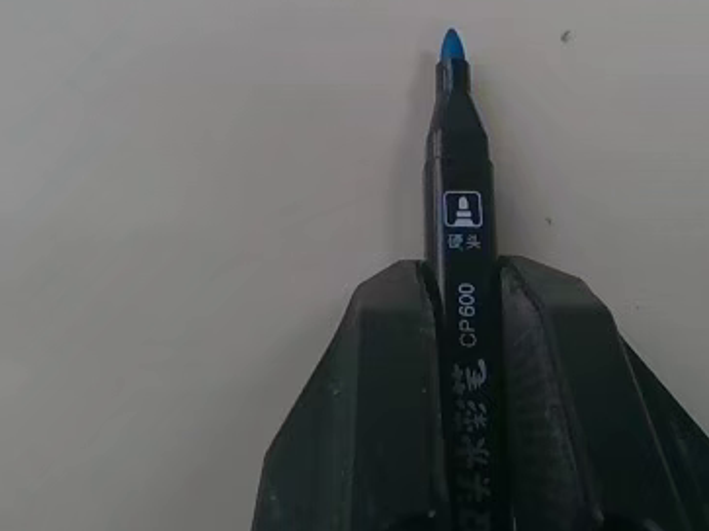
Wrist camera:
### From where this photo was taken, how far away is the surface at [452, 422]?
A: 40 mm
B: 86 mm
B

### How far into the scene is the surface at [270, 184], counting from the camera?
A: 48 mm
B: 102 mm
B

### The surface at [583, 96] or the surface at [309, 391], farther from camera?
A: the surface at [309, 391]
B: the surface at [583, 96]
B

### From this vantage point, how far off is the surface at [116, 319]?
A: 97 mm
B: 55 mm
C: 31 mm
A

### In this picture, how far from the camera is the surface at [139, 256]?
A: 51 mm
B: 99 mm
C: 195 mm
B

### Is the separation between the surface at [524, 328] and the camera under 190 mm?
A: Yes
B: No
A

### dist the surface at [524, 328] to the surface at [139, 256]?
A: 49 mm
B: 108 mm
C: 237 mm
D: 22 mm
A

